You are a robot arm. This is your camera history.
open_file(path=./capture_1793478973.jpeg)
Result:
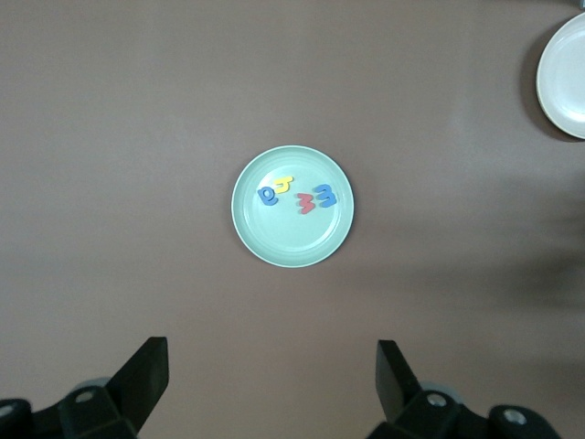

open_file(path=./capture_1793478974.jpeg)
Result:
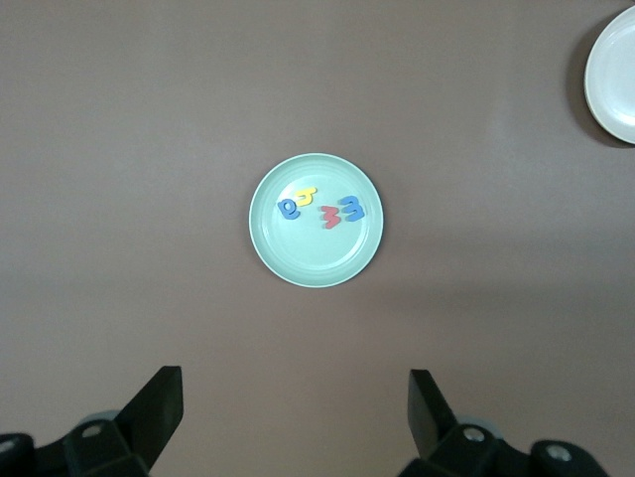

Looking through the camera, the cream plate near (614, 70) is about 55 cm away.
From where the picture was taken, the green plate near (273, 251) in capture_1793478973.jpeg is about 60 cm away.
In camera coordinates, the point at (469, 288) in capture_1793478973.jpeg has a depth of 61 cm.
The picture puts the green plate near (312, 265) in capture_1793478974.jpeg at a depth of 59 cm.
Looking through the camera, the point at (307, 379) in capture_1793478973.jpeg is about 63 cm away.
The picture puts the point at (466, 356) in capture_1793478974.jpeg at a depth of 62 cm.
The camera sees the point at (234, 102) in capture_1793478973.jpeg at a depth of 59 cm.
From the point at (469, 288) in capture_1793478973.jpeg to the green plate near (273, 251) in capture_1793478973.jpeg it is 34 cm.
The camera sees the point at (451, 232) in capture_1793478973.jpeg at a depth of 60 cm.
